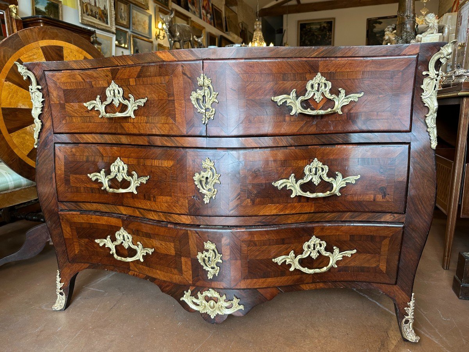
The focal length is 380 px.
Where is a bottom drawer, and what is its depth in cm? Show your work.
Position in the image: (236, 251)
Opposite edges: (65, 239), (398, 258)
Size in the image = √((398 - 65)² + (258 - 239)²) = 334 px
Actual size ≈ 109.9 cm
Depth = focal length × actual size / size in the image = 380 × 109.9 / 334 = 125.0 cm
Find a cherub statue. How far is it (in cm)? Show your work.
Position in the image: (431, 27)
Opposite edges: (417, 42), (436, 16)
Size in the image = √((436 - 417)² + (42 - 16)²) = 32 px
Actual size ≈ 14.4 cm
Depth = focal length × actual size / size in the image = 380 × 14.4 / 32 = 171.0 cm
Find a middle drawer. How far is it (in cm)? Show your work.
Position in the image: (235, 180)
Opposite edges: (58, 177), (404, 180)
Size in the image = √((404 - 58)² + (180 - 177)²) = 346 px
Actual size ≈ 109.0 cm
Depth = focal length × actual size / size in the image = 380 × 109.0 / 346 = 119.7 cm
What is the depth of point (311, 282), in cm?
126.4
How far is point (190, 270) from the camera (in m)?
1.257
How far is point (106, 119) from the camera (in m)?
1.279
